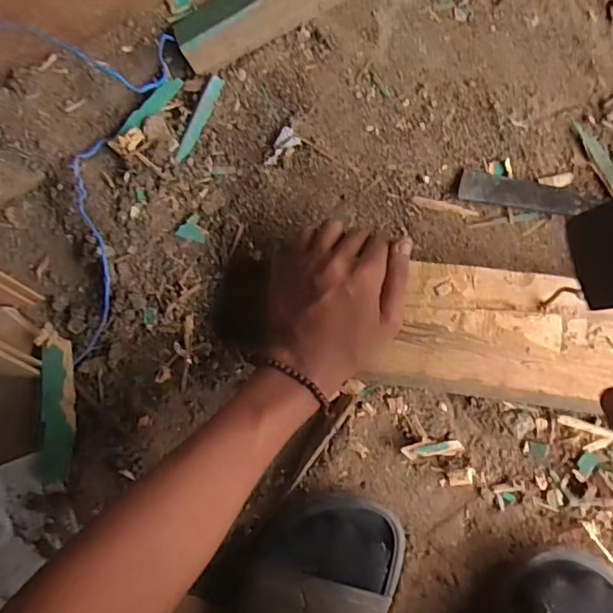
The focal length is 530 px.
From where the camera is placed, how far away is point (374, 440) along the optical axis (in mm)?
436

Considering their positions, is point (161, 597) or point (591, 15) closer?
point (161, 597)

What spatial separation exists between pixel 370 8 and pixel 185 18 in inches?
6.21

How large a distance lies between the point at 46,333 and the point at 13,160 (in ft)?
0.503

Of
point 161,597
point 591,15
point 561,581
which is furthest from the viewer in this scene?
point 591,15

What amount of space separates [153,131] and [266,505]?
0.329m

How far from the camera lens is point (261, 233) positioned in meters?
0.454

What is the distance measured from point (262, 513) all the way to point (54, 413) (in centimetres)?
19.3

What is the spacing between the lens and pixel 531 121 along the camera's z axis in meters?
0.428

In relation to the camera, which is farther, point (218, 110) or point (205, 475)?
point (218, 110)

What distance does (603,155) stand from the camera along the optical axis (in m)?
0.418

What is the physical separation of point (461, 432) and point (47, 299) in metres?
0.372

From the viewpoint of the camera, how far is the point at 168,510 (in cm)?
28.1

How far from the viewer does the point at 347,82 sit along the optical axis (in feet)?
1.456

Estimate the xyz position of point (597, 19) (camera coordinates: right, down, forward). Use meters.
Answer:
(0.237, -0.234, 0.429)

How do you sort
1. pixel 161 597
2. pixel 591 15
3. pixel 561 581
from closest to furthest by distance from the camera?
pixel 161 597
pixel 561 581
pixel 591 15

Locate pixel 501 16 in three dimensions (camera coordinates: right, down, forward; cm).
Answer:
(16.3, -24.2, 43.8)

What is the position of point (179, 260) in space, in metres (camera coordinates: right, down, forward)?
(-0.107, -0.039, 0.441)

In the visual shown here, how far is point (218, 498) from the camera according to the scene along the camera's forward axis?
303 millimetres

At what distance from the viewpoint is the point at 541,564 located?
15.25 inches

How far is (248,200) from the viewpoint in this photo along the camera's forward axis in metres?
0.453

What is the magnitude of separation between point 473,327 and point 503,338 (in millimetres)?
22

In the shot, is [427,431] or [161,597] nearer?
[161,597]
